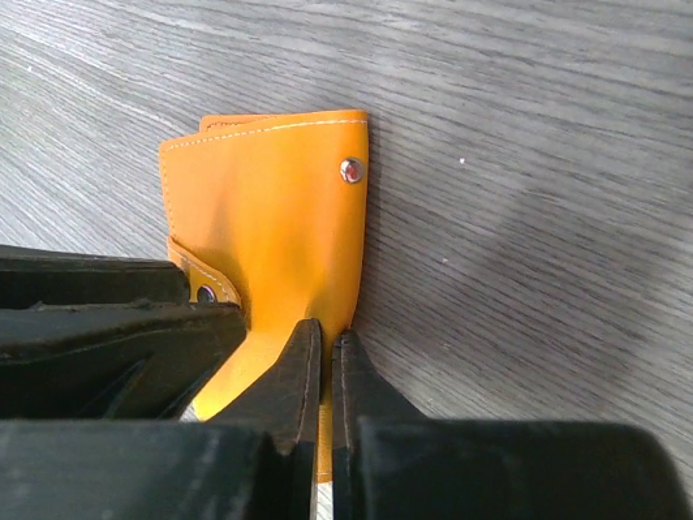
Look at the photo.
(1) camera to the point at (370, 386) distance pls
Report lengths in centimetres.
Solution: 9.7 centimetres
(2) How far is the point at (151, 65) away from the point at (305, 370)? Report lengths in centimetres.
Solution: 14.9 centimetres
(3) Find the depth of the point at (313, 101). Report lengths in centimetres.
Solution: 15.3 centimetres
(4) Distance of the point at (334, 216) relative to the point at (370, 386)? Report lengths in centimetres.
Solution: 5.5 centimetres
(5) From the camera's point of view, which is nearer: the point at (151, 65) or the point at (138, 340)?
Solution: The point at (138, 340)
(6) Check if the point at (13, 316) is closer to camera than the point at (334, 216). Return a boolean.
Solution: True
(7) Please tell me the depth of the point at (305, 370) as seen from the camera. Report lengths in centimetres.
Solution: 10.6 centimetres
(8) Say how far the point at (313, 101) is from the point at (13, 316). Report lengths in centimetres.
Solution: 9.7 centimetres
